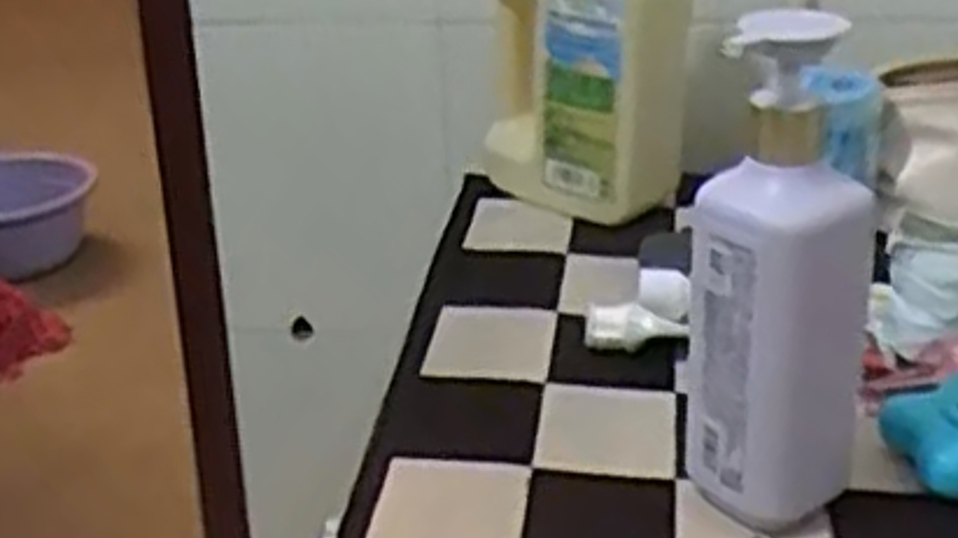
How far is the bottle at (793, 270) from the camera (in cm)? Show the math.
Opposite edges: (790, 9), (773, 532)
Physical size ≈ 26.1 cm
Size in pixels = √((790 − 773)² + (532 − 9)²) = 523 px
Focal length ≈ 1410 px
Depth = focal length × physical size / size in pixels = 1410 × 26.1 / 523 = 70.4 cm
